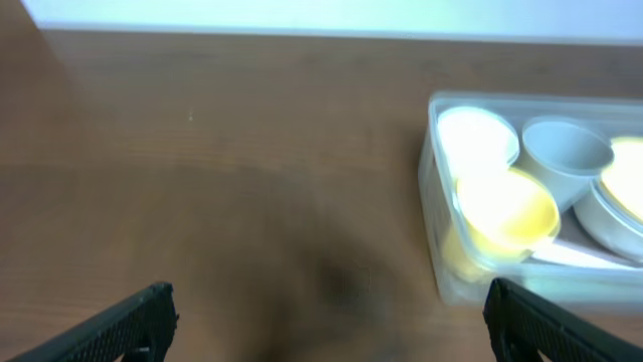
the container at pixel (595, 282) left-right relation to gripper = Right.
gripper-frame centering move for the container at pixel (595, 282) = 19.2cm to the right, 9.2cm down.
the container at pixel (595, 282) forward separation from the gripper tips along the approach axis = 10.4cm.
